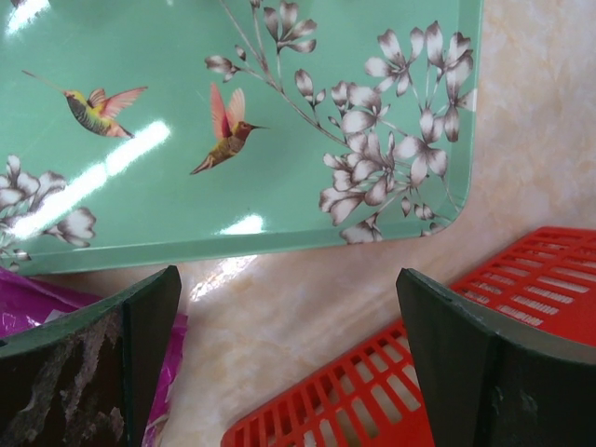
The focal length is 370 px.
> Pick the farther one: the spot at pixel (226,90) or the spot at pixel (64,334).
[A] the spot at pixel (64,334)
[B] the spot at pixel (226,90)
[B] the spot at pixel (226,90)
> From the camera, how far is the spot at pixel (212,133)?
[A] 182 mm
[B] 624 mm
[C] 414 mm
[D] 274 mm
[D] 274 mm
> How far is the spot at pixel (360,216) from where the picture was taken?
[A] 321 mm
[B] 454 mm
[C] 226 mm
[A] 321 mm
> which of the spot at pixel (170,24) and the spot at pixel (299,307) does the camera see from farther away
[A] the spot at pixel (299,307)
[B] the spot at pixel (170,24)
[A] the spot at pixel (299,307)
